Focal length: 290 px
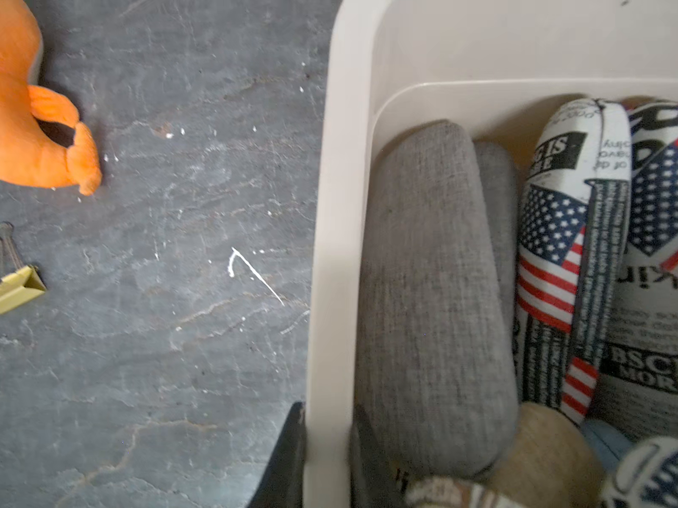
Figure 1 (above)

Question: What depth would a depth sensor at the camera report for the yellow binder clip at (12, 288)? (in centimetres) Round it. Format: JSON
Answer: {"answer_cm": 26}

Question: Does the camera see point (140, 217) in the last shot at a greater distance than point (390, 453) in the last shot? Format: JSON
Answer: {"answer": true}

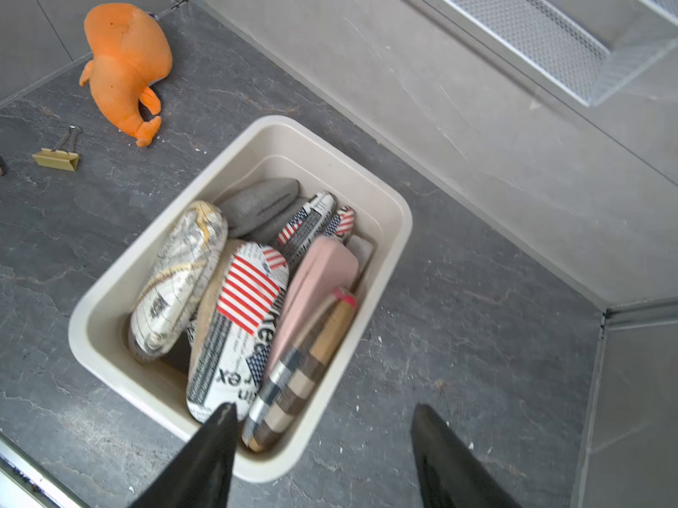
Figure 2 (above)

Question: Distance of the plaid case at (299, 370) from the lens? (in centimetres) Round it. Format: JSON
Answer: {"answer_cm": 25}

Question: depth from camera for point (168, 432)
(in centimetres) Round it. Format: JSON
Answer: {"answer_cm": 36}

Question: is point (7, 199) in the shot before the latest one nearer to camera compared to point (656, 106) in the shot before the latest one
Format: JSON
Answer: {"answer": false}

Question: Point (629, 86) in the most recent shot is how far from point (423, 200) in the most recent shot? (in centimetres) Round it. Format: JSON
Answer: {"answer_cm": 31}

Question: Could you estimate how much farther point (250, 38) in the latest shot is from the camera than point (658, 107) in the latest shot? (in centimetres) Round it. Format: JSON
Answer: {"answer_cm": 25}

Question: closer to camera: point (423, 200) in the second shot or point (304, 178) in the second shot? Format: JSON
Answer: {"answer": "point (304, 178) in the second shot"}

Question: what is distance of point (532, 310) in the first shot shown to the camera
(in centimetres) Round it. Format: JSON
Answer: {"answer_cm": 13}

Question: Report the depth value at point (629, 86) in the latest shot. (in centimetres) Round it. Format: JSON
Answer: {"answer_cm": 39}

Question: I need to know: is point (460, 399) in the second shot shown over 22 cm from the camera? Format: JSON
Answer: {"answer": true}

